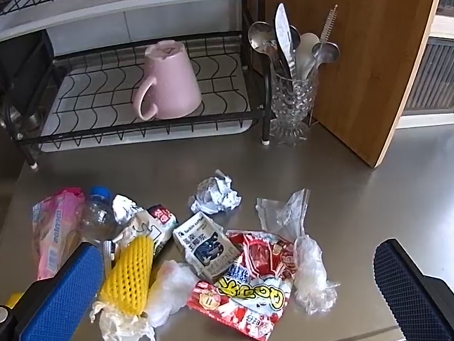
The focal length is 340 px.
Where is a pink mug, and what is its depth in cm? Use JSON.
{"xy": [169, 80], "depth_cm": 47.9}
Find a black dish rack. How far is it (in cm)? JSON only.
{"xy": [81, 93], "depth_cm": 58.4}
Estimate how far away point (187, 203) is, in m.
0.461
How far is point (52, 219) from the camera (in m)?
0.405
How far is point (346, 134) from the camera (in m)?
0.515
